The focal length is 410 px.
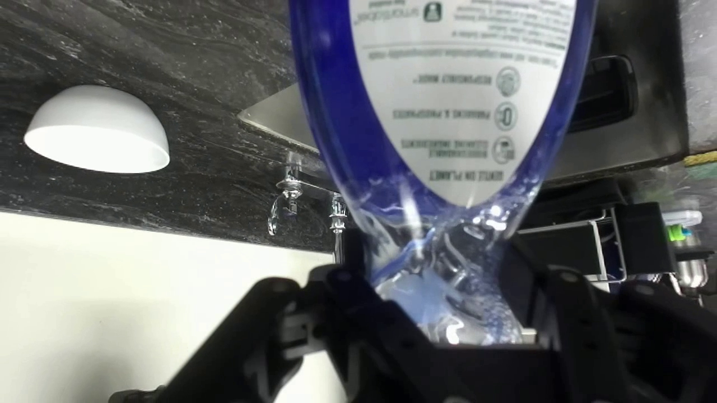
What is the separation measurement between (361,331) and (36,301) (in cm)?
45.3

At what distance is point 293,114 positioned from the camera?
1.472ft

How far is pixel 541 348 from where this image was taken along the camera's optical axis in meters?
0.097

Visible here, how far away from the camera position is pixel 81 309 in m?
0.437

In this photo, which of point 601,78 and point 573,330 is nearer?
point 573,330

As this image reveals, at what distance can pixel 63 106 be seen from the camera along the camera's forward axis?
0.350 metres

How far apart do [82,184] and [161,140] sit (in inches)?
4.73

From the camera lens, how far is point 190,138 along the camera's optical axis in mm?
492

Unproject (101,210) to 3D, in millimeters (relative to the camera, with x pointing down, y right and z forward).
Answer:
(8, -287, 459)

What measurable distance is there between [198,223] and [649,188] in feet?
2.495

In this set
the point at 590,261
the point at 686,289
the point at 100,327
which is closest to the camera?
the point at 100,327

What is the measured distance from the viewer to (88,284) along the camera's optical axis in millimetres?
445

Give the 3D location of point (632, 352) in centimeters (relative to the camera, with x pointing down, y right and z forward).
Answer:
(4.2, 7.8, 11.7)

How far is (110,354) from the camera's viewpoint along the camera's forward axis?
450 mm

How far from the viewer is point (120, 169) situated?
1.445ft

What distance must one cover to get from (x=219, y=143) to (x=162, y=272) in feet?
0.574

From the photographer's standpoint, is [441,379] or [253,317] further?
[253,317]

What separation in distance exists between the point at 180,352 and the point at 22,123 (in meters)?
0.305

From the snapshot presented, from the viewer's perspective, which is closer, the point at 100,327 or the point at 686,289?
the point at 100,327

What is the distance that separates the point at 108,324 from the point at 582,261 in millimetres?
689

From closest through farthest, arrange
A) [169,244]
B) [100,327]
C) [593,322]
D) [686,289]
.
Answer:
[593,322]
[100,327]
[169,244]
[686,289]

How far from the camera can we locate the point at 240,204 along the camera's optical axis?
2.003ft

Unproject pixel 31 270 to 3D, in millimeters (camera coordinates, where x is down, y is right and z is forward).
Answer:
(67, -325, 410)
